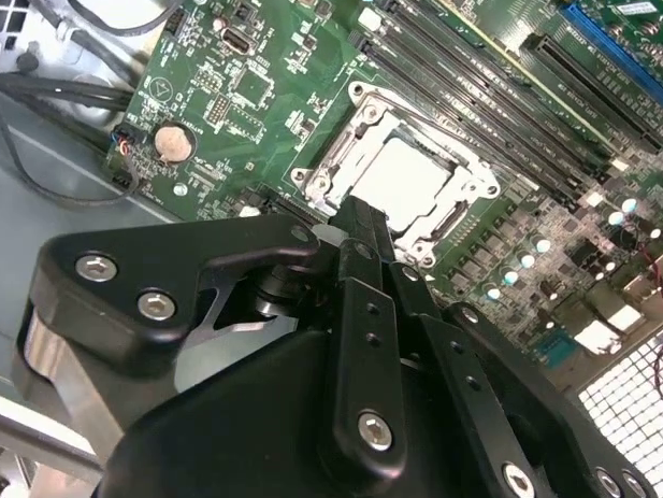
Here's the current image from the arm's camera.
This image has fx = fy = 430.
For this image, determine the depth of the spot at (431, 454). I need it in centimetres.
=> 7.2
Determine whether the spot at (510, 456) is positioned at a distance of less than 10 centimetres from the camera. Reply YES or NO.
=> YES
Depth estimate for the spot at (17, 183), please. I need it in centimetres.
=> 20.1
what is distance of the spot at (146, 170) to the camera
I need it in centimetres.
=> 24.5
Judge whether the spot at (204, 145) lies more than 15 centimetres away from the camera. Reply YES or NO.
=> YES
